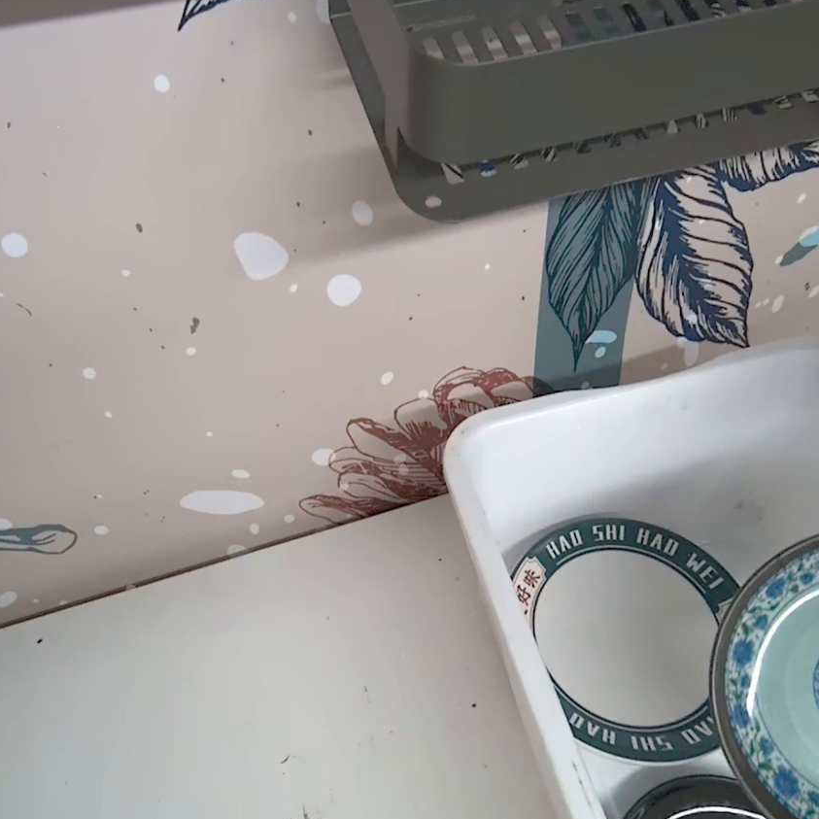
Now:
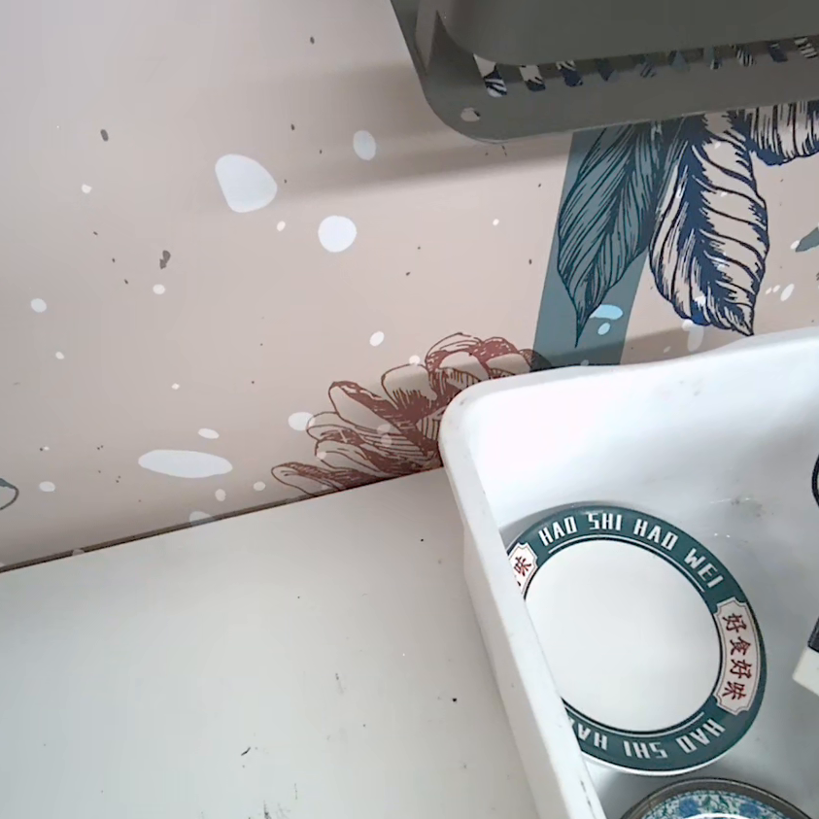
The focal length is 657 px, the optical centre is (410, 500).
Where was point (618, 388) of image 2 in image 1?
[608, 408]
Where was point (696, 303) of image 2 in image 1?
[687, 322]
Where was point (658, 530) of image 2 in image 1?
[659, 538]
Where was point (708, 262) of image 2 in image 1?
[694, 284]
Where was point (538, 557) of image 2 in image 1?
[547, 569]
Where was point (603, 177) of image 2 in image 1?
[584, 217]
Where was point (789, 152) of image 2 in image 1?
[760, 178]
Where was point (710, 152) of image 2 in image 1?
[683, 185]
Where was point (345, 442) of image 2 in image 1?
[365, 473]
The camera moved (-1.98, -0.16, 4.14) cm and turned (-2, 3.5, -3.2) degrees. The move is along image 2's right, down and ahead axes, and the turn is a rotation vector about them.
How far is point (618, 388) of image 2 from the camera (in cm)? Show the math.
In image 1: (608, 408)
Lens distortion: small
Without the rotation = (608, 408) rotated by (2, -3.5, 3.2) degrees = (571, 396)
Shift in x = 571 - 618 = -47 px
Pixels from centre = 571 - 410 = 161 px
Depth = (focal length * move right - pixels from centre * move ahead) / shift = (657 * (-1.98) - 161 * 4.14) / (-47) = (-1300.86 - 666.54) / (-47) = -1967.4 / (-47) = 41.9 cm
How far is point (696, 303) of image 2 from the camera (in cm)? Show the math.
In image 1: (687, 322)
Lens distortion: small, but non-square pixels can throw off triangulation
Estimated depth: about 54.5 cm
